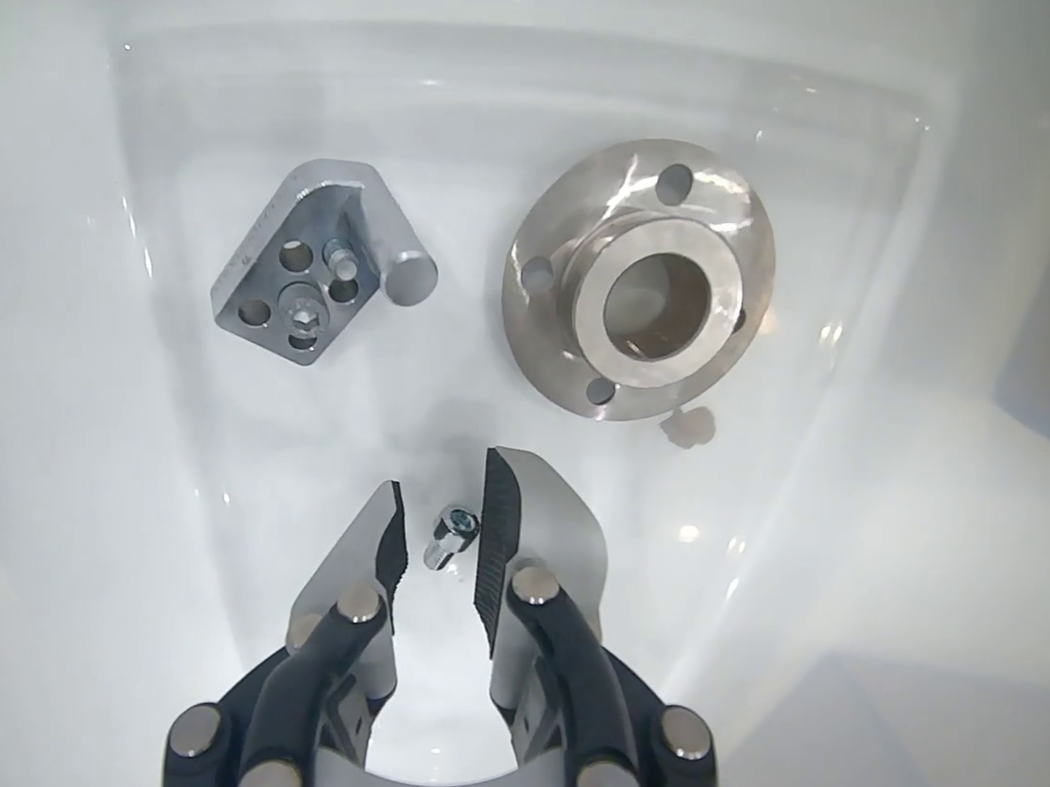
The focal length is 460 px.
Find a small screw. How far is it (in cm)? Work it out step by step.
Position in the image: (456, 527)
Endpoints: (423, 560), (472, 511)
Span in the image = sqrt((472 - 423)^2 + (560 - 511)^2) = 69 px
Actual span: about 2.2 cm
Distance from the camera = focal length * actual span / span in the image = 460 * 2.2 / 69 = 14.7 cm
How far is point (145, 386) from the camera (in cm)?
12.7
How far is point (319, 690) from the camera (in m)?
0.07
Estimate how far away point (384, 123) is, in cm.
9.3
